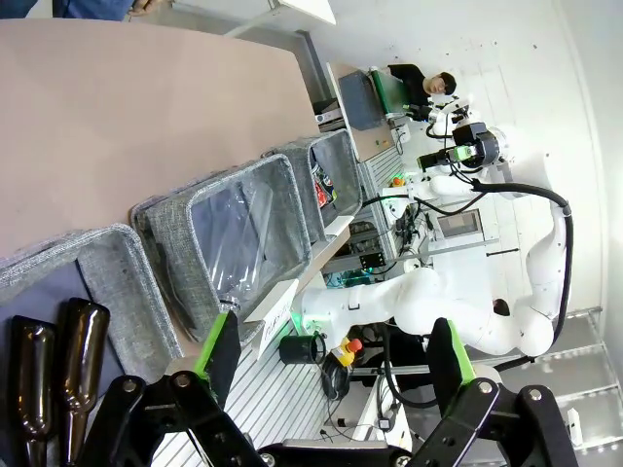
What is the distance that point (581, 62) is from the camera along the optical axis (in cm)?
215.2

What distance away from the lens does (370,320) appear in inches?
37.91

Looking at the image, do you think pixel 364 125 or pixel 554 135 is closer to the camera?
pixel 364 125

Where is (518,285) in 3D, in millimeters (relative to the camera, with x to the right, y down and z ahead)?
(2103, 476, 3154)

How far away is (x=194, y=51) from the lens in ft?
1.941

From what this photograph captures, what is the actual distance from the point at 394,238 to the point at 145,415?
210.3 cm

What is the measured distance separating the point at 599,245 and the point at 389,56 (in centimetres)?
276.2

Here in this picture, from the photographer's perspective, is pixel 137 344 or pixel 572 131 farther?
pixel 572 131

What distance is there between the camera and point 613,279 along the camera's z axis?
94.53 inches

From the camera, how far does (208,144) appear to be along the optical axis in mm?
603

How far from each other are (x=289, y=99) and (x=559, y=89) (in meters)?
2.878

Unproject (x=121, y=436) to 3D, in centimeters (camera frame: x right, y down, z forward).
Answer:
(-5.1, 5.3, 7.5)

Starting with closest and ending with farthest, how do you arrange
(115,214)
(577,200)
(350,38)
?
1. (115,214)
2. (577,200)
3. (350,38)

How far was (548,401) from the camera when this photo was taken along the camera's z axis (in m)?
0.080

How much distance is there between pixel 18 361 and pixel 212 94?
56.0 centimetres

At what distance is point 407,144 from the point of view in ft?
9.838

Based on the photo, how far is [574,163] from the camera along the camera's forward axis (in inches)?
100.16

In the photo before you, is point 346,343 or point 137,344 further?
point 346,343

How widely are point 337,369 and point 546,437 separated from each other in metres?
1.099

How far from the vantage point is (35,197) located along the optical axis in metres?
0.317

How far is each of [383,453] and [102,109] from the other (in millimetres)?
512

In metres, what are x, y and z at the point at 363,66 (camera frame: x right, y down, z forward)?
(0.516, -1.705, 3.197)

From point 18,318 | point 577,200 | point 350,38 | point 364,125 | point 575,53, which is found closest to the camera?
point 18,318
